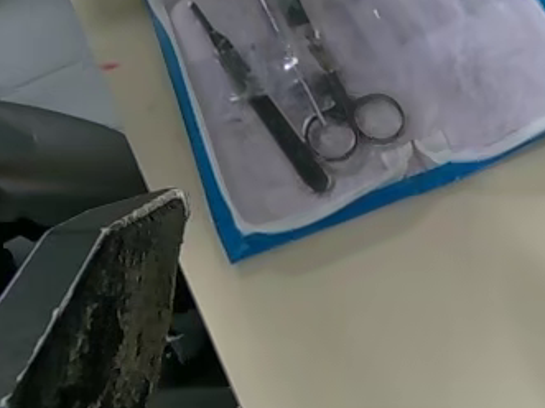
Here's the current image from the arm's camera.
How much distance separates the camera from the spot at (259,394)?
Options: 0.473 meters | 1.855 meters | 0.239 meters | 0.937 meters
0.239 meters
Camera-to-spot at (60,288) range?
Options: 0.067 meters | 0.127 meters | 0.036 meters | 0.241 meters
0.067 meters
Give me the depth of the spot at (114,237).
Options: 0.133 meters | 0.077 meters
0.077 meters
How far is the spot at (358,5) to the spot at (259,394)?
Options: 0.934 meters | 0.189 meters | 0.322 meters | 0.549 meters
0.189 meters
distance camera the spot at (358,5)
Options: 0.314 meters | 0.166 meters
0.314 meters
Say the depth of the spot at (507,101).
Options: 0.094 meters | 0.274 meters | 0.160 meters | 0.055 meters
0.274 meters
